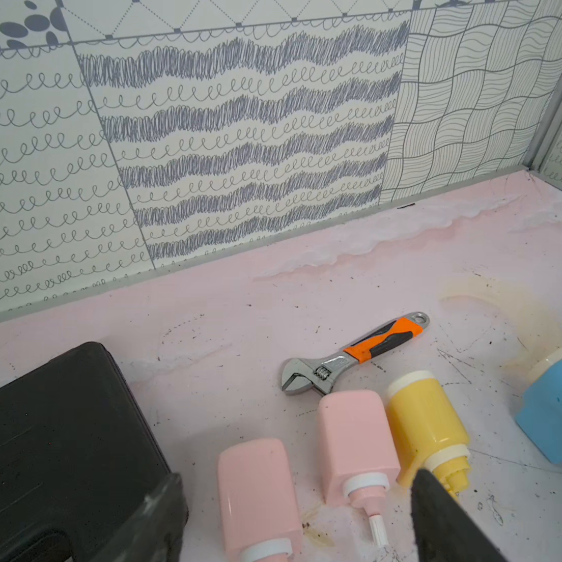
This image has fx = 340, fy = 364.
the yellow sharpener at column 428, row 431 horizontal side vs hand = right
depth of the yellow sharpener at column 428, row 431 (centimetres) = 26.3
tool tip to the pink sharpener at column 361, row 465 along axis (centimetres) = 10.8
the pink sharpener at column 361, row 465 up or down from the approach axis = down
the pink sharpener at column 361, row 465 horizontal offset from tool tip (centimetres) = right by 4.6
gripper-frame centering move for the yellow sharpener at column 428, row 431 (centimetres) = right by 10.0 / down by 11.7
